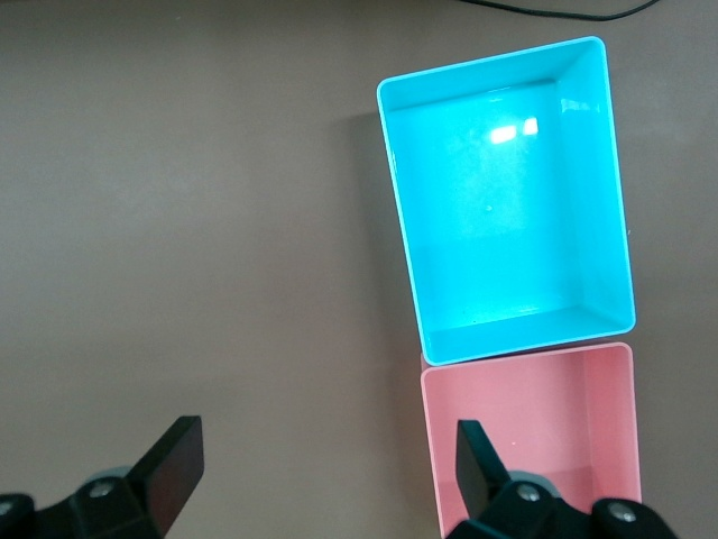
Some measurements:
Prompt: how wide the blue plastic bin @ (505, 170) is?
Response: 0.253 metres

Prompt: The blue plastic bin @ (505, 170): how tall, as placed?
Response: 0.092 metres

